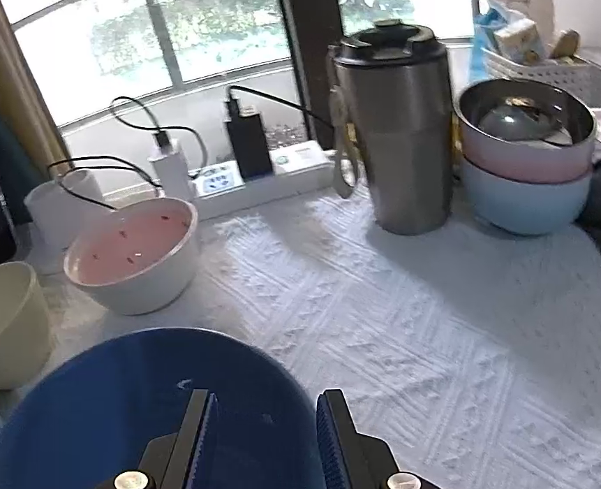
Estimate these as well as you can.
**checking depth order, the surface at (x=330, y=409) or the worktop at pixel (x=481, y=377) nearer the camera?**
The surface at (x=330, y=409)

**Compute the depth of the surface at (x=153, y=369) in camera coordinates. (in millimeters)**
Approximately 203 millimeters

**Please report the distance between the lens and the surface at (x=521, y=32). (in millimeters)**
Approximately 347 millimeters

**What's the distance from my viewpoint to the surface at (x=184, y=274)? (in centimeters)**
Approximately 33.2 centimeters

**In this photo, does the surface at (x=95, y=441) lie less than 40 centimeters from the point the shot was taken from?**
Yes

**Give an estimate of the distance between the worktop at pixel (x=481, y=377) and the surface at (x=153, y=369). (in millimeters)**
Approximately 191 millimeters

